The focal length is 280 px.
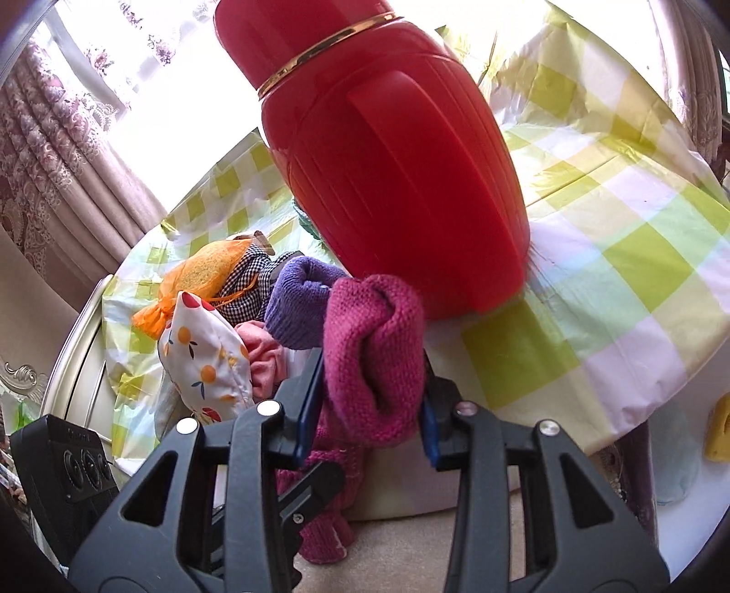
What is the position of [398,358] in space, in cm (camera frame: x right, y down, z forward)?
(0.9, 2.4, 8.6)

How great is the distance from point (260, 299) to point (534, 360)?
0.802 feet

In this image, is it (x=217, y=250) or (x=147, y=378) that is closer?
(x=217, y=250)

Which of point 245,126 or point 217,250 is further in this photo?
point 245,126

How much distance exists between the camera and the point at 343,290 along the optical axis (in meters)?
0.11

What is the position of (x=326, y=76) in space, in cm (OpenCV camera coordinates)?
(-1.7, -8.1, 8.7)

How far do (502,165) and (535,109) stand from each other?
0.817 feet

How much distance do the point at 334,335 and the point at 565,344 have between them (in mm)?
124

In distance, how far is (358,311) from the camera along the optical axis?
9.5cm

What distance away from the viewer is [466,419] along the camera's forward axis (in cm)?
7.2

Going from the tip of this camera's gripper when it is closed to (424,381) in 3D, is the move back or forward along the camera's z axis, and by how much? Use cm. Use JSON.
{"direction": "back", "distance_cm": 3.8}

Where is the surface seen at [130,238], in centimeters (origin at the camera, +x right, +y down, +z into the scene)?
(-56.4, -10.8, 47.7)

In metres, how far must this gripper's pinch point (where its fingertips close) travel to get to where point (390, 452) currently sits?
0.06

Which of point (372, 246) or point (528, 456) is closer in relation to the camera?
point (528, 456)

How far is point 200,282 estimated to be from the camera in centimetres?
23.3

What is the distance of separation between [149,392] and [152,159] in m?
0.56

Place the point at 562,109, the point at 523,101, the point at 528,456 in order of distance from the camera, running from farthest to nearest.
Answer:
the point at 523,101 → the point at 562,109 → the point at 528,456

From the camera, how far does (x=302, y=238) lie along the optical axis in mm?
377

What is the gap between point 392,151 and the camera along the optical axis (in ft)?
0.27

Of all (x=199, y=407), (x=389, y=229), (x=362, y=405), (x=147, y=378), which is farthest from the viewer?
(x=147, y=378)

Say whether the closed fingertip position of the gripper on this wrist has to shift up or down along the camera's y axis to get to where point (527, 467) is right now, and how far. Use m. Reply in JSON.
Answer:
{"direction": "down", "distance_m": 0.018}

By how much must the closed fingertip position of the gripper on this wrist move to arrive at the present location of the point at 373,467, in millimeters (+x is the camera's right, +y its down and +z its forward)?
(1, 70, 9)

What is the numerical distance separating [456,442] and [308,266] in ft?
0.50

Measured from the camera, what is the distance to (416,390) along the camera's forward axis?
8.7 cm

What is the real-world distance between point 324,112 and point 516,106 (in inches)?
12.41

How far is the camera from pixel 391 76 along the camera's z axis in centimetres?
7.9

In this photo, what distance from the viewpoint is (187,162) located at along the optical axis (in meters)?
0.57
